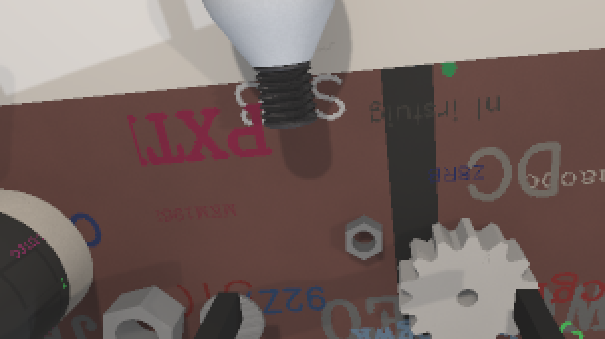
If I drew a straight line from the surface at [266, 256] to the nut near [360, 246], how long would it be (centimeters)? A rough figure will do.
4 centimeters.
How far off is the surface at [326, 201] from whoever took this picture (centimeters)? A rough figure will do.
17 centimeters.
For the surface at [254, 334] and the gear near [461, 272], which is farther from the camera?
The surface at [254, 334].
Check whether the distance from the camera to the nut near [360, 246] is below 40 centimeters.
Yes.
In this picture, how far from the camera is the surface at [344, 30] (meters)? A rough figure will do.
0.15 meters.
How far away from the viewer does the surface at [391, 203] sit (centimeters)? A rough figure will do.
16 centimeters.
